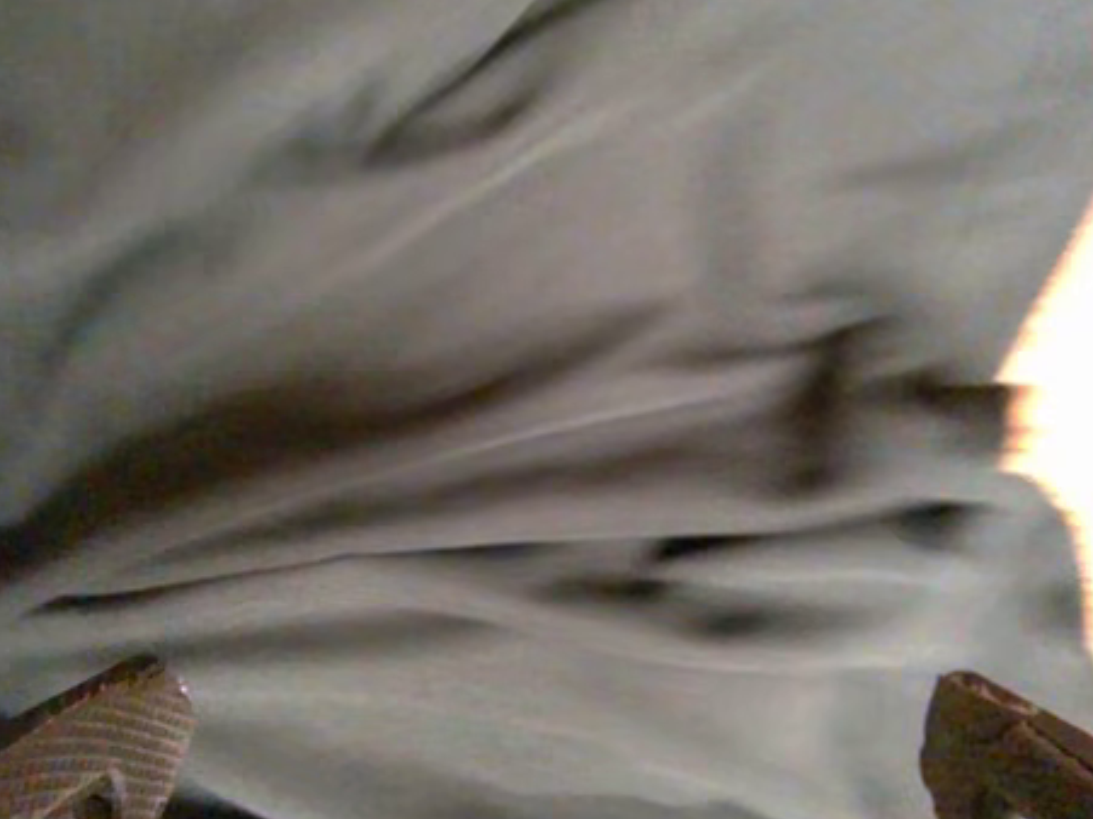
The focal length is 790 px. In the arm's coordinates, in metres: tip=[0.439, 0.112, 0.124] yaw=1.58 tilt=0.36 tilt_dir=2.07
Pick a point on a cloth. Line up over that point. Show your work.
Cloth: at (398, 333)
Where the gripper would land: (403, 417)
Offset right in the picture ~ 0.000 m
Offset up in the picture ~ 0.023 m
Picture right, in the arm's axes = (cos(yaw), sin(yaw)) = (cos(1.58), sin(1.58)) = (-0.009, 1.000)
Picture up, in the arm's axes = (-sin(yaw), cos(yaw)) = (-1.000, -0.009)
Move = offset right * picture right + offset up * picture up = 0.000 * (-0.009, 1.000) + 0.023 * (-1.000, -0.009) = (-0.023, 0.000) m
Goal = tip + move = (0.439, 0.112) + (-0.023, 0.000) = (0.416, 0.112) m
Distance to move = sqrt((-0.023)**2 + 0.000**2) = 0.023 m
Lined up to begin with (within 0.02 m)? 0.023 >= 0.02, so no
